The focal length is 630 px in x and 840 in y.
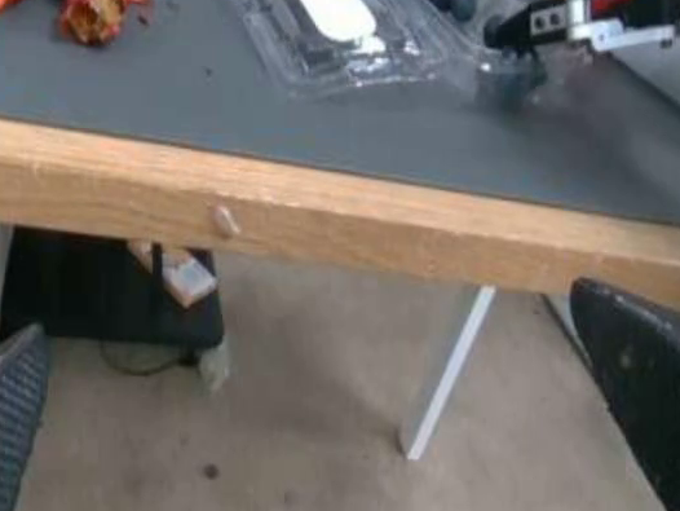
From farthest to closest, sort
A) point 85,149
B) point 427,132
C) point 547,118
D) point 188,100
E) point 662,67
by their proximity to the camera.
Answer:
point 662,67 > point 547,118 > point 427,132 > point 188,100 > point 85,149

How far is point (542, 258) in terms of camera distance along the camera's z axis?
0.981 ft

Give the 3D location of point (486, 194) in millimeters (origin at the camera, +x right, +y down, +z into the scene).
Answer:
(67, -21, 311)

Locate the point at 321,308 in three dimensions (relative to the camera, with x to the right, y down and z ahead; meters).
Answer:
(-0.055, 0.101, 1.555)

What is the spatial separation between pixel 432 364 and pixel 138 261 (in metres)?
0.63

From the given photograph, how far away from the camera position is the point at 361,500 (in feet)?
3.91

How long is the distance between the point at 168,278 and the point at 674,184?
1049mm

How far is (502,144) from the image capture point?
1.179ft

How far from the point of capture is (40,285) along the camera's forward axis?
117.3 cm

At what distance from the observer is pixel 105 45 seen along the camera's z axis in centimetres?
29.7

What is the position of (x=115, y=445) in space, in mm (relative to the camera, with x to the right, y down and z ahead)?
(-409, 260, 1088)

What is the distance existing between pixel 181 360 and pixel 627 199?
1062 millimetres

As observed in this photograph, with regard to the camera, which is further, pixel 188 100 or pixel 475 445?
pixel 475 445

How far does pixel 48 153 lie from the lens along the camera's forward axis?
0.23 metres

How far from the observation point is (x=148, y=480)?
106.1 centimetres

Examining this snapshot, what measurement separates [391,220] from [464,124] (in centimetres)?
11.0

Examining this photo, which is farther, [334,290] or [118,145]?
[334,290]

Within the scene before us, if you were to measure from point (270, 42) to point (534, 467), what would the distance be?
4.118 ft

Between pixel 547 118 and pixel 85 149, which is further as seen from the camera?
pixel 547 118

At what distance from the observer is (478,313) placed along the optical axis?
46.14 inches

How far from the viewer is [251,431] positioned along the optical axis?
3.985ft

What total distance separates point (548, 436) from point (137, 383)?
93.8 centimetres

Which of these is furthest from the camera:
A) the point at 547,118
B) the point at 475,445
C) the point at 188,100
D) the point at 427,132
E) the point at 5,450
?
the point at 475,445
